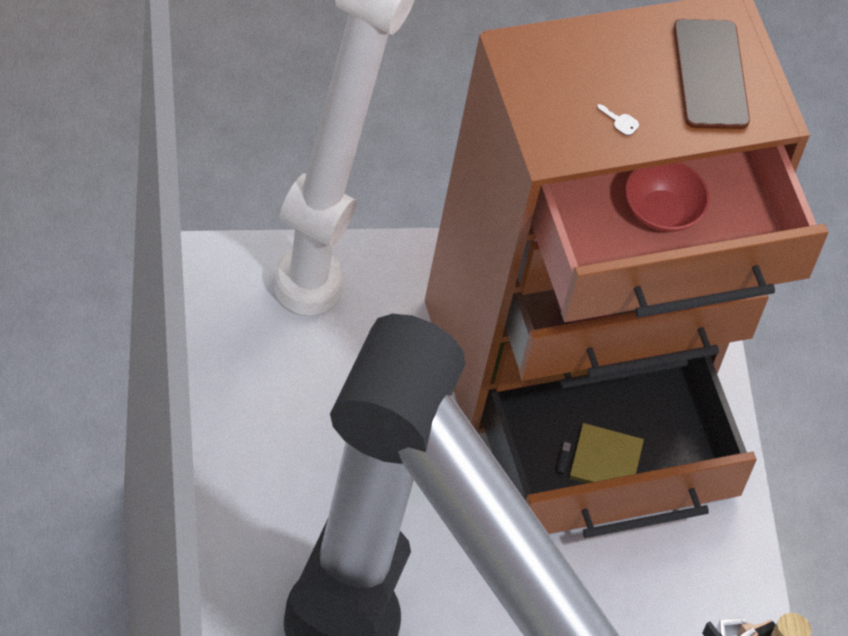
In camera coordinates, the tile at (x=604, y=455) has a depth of 336 cm.
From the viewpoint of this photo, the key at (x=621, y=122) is 298 cm away.
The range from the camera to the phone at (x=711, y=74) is 302 cm.
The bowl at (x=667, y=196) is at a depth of 306 cm.
